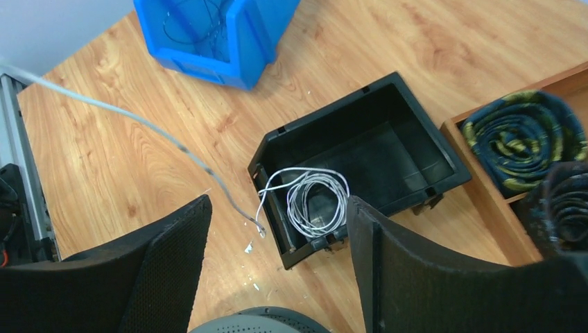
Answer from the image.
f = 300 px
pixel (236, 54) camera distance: 33.6 centimeters
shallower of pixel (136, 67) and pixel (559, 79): pixel (559, 79)
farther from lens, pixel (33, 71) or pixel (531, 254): pixel (33, 71)
